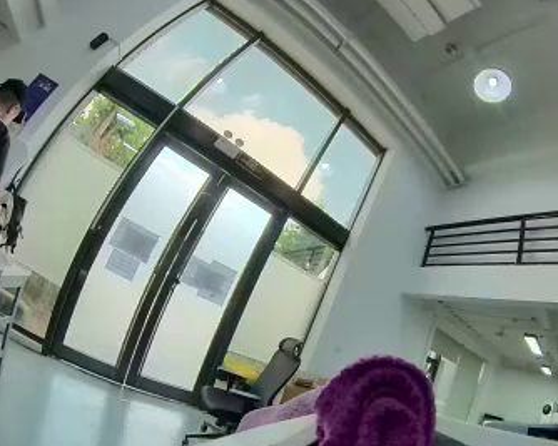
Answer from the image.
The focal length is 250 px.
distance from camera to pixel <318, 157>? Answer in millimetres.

about 3705 millimetres

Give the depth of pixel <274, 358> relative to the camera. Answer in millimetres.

about 2235 millimetres

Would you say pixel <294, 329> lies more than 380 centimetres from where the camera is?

nope

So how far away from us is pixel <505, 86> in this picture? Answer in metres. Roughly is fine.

about 2.50 metres

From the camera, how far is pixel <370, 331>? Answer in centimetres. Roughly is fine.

about 313 centimetres

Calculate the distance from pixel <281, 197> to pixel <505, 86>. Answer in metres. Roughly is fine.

about 3.43 metres

